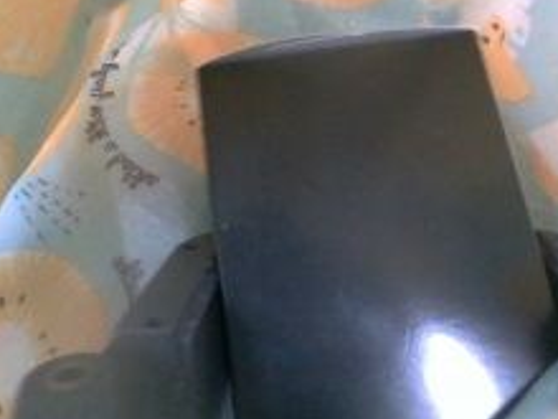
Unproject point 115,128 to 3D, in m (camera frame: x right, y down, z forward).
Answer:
(-0.038, -0.019, 0.135)

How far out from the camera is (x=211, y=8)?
0.128 m

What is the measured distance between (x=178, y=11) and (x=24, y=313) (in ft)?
0.248

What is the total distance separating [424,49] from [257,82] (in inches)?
1.13

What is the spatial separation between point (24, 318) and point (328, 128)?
83mm

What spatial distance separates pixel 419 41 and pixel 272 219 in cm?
3.9

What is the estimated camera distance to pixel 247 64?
0.095 meters

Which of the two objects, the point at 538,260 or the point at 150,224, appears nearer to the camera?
the point at 538,260

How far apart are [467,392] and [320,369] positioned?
0.073ft

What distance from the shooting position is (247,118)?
0.092 meters

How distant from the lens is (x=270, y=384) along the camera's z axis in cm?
8.1

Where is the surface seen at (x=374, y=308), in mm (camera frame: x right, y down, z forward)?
(15, 15, 82)

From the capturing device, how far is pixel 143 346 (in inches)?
2.72

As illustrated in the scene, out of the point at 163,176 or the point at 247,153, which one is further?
the point at 163,176

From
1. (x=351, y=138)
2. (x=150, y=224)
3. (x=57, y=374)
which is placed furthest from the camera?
(x=150, y=224)

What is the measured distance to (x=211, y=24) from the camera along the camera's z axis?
4.99 inches

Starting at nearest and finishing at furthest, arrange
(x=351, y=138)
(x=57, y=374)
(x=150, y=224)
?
(x=57, y=374), (x=351, y=138), (x=150, y=224)

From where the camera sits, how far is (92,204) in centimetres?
13.3

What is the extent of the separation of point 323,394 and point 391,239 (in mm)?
26

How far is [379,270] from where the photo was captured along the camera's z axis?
0.083 metres

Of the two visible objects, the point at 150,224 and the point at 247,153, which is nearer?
the point at 247,153

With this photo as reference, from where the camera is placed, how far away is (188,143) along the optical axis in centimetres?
12.2

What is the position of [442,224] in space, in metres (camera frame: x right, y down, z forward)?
(0.026, 0.002, 0.084)
